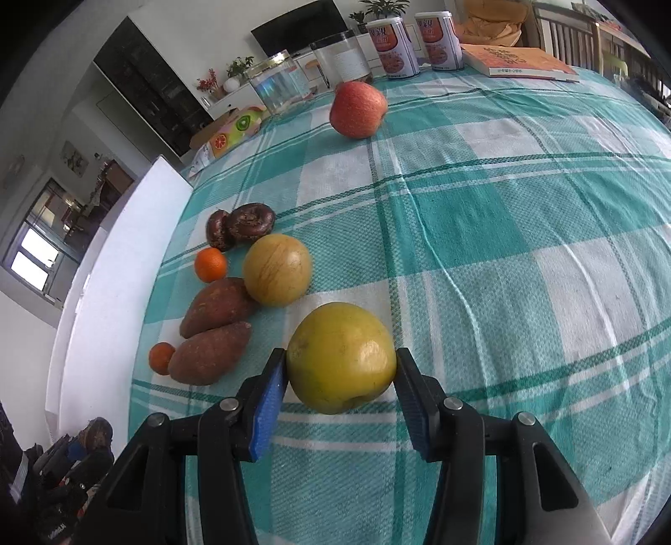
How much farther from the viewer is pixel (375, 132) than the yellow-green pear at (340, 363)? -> 163 millimeters
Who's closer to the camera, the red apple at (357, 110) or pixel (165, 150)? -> The red apple at (357, 110)
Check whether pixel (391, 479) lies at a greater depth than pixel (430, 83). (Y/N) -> N
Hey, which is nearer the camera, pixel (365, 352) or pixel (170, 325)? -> Pixel (365, 352)
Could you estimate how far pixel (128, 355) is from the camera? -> 239 millimeters
